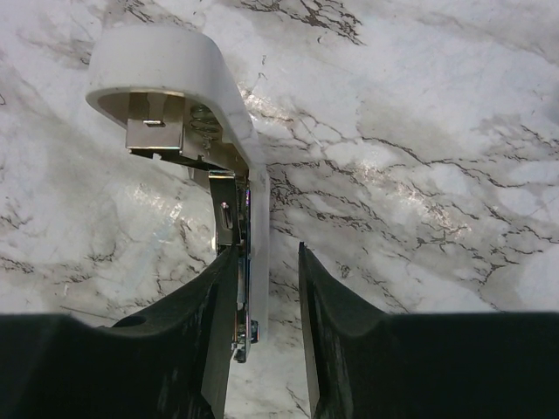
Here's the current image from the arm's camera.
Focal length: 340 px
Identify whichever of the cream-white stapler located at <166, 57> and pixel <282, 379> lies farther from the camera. Pixel <282, 379>
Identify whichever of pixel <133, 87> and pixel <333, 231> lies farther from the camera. Pixel <333, 231>
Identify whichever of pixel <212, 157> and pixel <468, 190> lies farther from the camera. Pixel <468, 190>
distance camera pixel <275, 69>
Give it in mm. Approx. 173 mm
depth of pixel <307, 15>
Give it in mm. Approx. 168 mm
